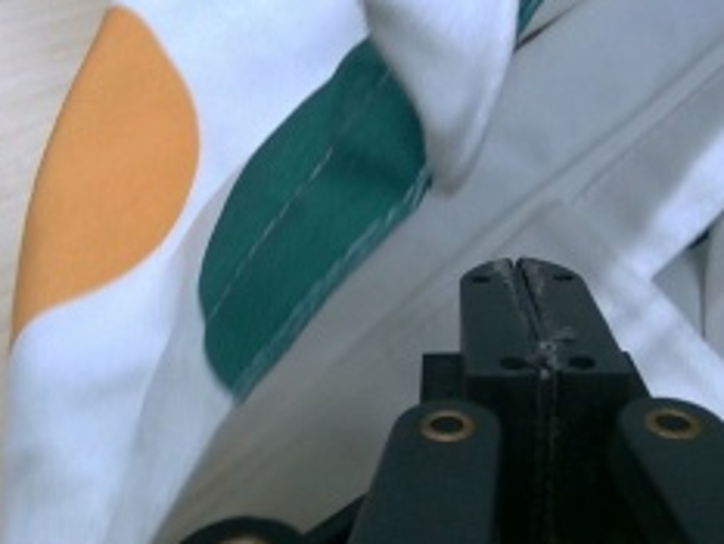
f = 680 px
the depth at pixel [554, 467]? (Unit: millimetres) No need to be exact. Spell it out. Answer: seventy-six millimetres
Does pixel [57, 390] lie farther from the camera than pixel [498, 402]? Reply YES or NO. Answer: YES
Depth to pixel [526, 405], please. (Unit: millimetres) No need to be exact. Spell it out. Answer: seventy-six millimetres
